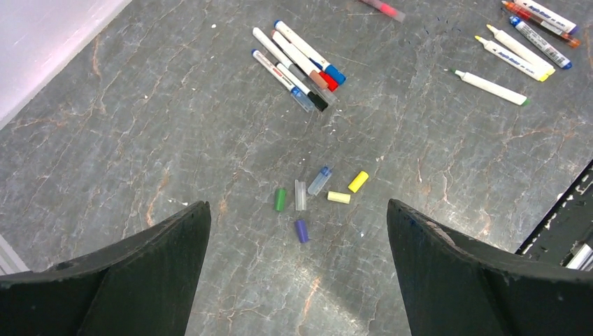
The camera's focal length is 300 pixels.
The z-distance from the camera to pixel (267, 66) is 0.46 m.
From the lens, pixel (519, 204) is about 0.40 m away.
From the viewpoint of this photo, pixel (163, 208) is 0.44 m away.
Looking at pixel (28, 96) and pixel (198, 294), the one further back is pixel (28, 96).
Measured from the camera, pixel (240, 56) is 0.47 m away.
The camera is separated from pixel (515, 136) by 0.41 m.
